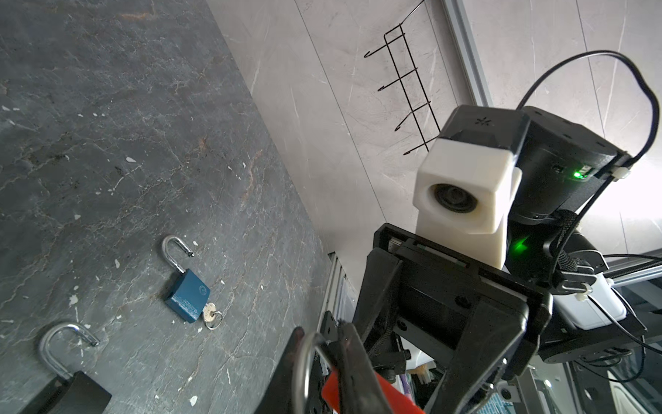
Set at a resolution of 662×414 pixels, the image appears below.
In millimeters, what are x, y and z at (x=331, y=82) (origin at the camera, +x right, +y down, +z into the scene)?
(-1, -290, 609)

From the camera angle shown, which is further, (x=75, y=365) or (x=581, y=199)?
(x=581, y=199)

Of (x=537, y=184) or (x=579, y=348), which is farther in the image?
(x=579, y=348)

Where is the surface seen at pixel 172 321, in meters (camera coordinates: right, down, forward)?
(-0.151, 0.101, 0.233)

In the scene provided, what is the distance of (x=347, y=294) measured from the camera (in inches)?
28.19

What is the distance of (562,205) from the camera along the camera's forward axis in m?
0.187

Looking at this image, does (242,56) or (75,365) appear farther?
(242,56)

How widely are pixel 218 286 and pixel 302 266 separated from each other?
0.240 meters

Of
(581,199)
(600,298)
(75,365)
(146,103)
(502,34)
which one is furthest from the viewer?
(502,34)

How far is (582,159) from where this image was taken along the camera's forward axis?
152 mm

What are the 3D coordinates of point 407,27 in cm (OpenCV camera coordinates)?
(16.9, -37.3, 54.9)

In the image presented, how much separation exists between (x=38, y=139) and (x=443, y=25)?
671mm

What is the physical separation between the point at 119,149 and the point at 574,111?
0.825m

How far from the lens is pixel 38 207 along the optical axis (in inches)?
6.72

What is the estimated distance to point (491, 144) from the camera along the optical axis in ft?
0.315

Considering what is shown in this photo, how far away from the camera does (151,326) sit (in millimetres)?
214

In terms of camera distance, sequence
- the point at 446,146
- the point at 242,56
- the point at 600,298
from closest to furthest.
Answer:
the point at 446,146
the point at 600,298
the point at 242,56

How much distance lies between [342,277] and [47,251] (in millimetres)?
627

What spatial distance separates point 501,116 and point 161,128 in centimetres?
34.6

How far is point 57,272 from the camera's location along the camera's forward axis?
0.169 m

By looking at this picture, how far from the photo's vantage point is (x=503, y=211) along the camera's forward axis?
0.359 ft

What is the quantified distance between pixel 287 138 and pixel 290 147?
2.5 centimetres

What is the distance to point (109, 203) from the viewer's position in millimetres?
215
